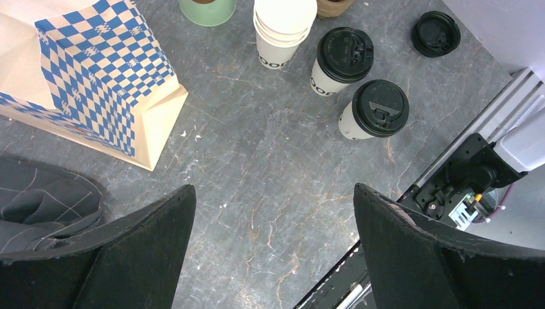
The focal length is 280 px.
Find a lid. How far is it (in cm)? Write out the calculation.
Location: (379, 101)
Edge pixels: (353, 108), (409, 108)
Size in the image = 409 − 353 = 56 px
Physical size ≈ 8.5 cm
Distance = focal length × physical size ÷ size in the image = 280 × 8.5 ÷ 56 = 42.5 cm
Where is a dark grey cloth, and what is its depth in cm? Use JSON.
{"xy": [50, 199], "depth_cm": 40.7}
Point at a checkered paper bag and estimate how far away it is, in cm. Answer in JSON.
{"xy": [91, 88], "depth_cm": 27.8}
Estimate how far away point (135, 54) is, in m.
0.307
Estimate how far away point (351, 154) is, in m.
0.523
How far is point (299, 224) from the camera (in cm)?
49.2
